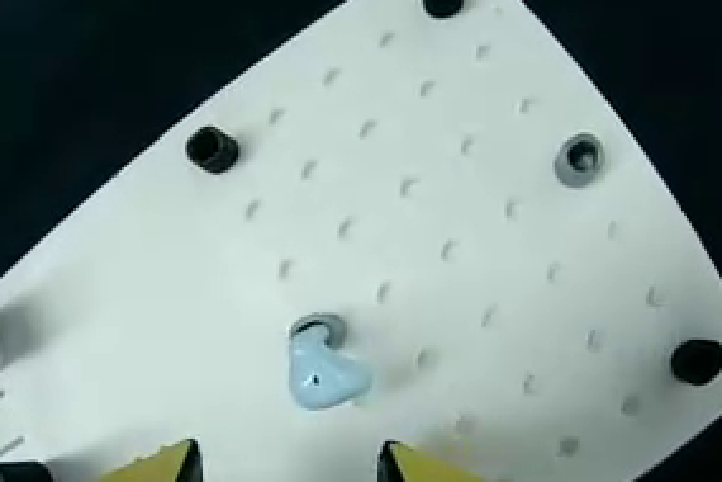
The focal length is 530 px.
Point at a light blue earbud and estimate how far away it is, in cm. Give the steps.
Location: (328, 364)
Opposite edges: (290, 381), (343, 350)
Size in pixels = √((343 - 290)² + (381 - 350)²) = 61 px
Real size ≈ 1.3 cm
Depth = focal length · real size / size in pixels = 530 · 1.3 / 61 = 11.3 cm
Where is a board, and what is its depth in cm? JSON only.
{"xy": [485, 244], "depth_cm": 12.9}
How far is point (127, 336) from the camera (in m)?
0.161
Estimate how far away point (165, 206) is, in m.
0.161
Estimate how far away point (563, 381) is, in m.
0.119
